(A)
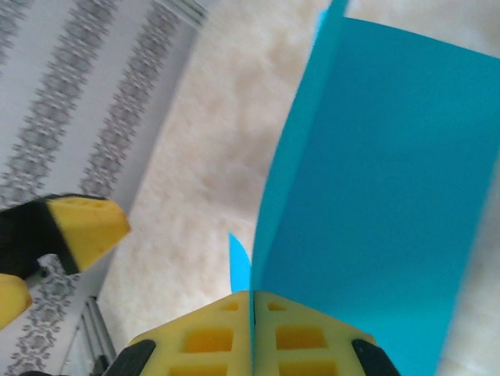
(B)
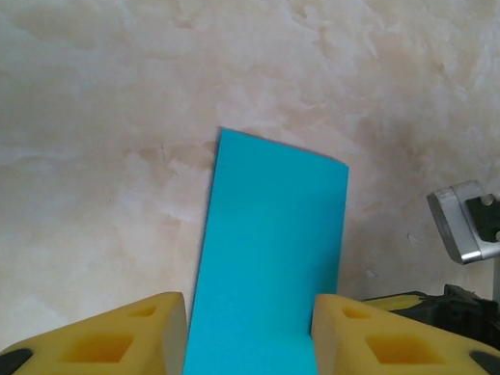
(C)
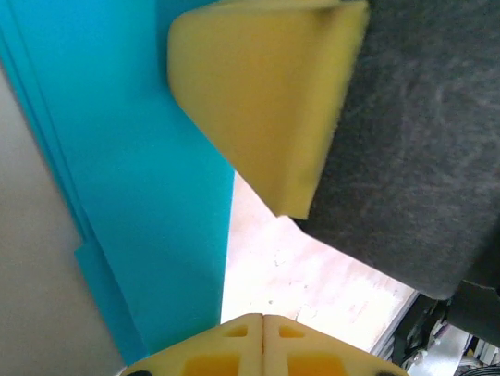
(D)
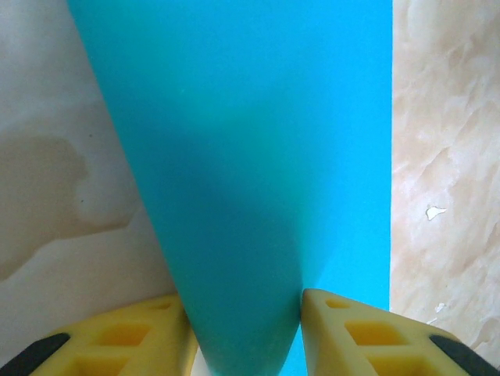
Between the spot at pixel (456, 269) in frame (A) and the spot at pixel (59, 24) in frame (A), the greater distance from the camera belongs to the spot at pixel (59, 24) in frame (A).
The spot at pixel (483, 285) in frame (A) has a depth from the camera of 0.162 metres.
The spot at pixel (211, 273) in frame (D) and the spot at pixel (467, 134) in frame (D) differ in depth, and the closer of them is the spot at pixel (211, 273) in frame (D).
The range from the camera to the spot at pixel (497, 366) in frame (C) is 0.290 metres.
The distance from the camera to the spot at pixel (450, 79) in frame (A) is 0.194 metres.
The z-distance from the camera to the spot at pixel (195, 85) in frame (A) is 0.616 metres.
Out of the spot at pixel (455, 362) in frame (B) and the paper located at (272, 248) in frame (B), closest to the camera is the spot at pixel (455, 362) in frame (B).
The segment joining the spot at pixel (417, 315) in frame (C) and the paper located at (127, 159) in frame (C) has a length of 0.295 metres.
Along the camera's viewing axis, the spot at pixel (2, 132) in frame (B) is 0.160 metres out.
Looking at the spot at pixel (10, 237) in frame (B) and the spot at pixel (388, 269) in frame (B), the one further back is the spot at pixel (388, 269) in frame (B).
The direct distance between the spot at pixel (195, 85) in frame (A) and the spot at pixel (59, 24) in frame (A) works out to 0.306 metres.
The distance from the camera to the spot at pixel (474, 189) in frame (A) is 0.177 metres.
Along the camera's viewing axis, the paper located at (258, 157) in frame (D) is 0.075 metres out.
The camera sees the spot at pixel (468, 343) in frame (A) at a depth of 0.159 metres.
